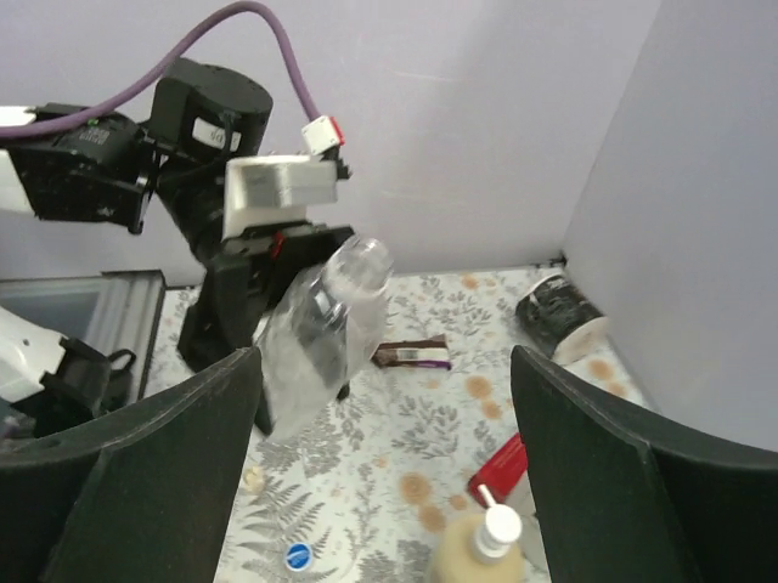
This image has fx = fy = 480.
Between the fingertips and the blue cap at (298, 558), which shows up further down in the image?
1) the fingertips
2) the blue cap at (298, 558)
2)
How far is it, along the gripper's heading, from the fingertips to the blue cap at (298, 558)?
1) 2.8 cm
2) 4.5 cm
1)
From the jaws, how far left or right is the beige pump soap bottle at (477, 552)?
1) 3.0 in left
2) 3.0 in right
2)
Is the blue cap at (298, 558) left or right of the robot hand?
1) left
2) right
1)
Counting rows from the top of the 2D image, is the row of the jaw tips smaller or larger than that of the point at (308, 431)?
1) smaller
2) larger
1)
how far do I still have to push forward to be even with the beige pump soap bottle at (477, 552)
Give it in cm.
1.1 cm
